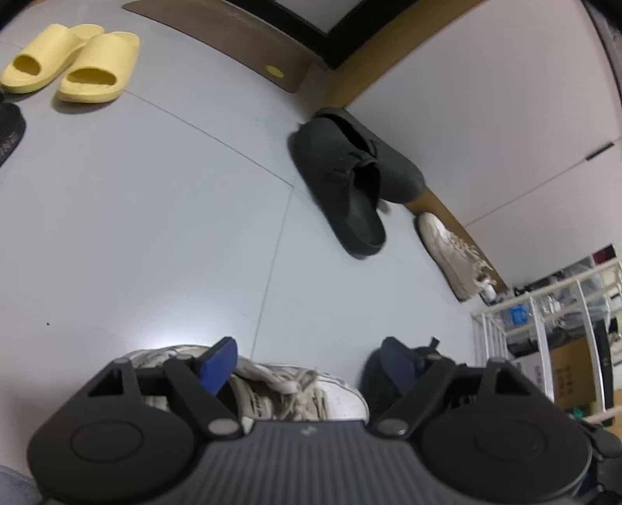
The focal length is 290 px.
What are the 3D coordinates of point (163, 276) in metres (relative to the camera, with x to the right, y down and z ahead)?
(-0.158, 0.006, 0.290)

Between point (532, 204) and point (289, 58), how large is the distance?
0.852 metres

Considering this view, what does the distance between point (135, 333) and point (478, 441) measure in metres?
0.292

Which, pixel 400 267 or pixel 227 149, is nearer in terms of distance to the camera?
pixel 227 149

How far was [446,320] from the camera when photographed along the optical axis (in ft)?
2.187

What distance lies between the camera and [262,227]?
40.6 cm

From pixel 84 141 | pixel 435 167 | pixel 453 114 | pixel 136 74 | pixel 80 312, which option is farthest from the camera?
pixel 435 167

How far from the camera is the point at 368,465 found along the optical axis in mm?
44

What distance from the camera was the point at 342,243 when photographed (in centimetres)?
50.8

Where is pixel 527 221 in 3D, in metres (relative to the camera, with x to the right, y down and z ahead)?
(0.664, -0.151, 0.666)

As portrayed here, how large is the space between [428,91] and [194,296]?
0.568 metres

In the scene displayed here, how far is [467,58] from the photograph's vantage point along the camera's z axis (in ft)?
1.221

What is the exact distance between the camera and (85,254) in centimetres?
23.7

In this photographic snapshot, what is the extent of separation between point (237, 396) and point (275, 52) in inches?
35.61

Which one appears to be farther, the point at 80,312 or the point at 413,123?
the point at 413,123

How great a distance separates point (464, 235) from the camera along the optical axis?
30.74 inches

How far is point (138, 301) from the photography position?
0.859ft

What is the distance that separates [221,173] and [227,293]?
186mm

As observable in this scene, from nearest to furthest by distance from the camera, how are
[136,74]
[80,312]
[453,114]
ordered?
1. [80,312]
2. [136,74]
3. [453,114]

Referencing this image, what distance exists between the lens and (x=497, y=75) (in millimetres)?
378

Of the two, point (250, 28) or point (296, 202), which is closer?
point (296, 202)

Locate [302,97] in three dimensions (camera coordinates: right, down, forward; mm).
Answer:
(-12, -455, 651)

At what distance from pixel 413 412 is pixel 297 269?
360 mm
